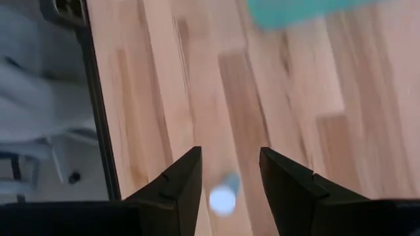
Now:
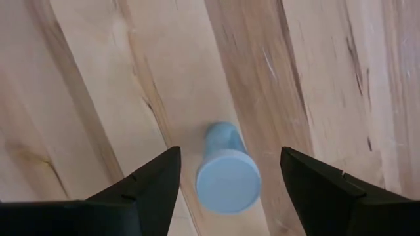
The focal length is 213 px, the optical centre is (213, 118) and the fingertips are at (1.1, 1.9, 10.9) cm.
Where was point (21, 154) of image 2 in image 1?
[136, 172]
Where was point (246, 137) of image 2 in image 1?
[243, 183]
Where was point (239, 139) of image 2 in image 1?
[238, 184]
